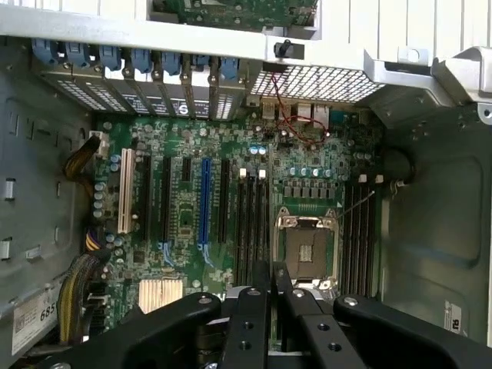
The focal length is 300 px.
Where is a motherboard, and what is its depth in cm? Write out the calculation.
Pixel: (198, 199)
Opposite edges: (92, 222), (340, 216)
Size in the image = √((340 - 92)² + (222 - 216)²) = 248 px
True size ≈ 27.4 cm
Depth = focal length × true size / size in the image = 300 × 27.4 / 248 = 33.1 cm
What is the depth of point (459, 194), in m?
0.245
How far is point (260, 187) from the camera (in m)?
0.338
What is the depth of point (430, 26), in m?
0.404
